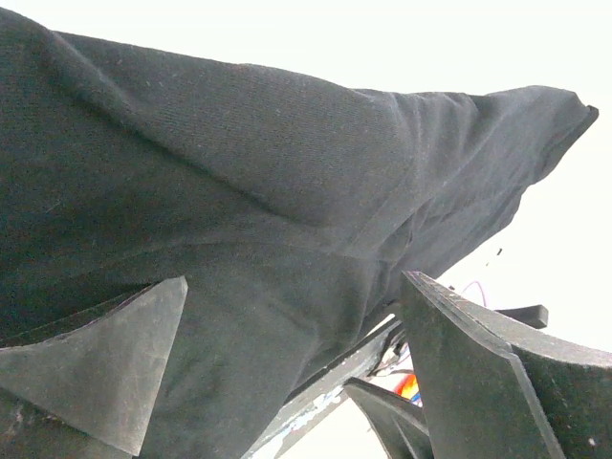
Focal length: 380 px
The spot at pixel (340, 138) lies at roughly 149 millimeters from the camera.
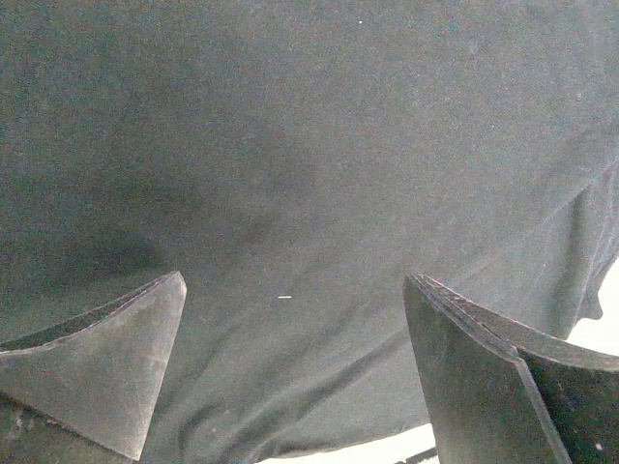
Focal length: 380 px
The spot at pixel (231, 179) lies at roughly 157 millimeters from the camera.
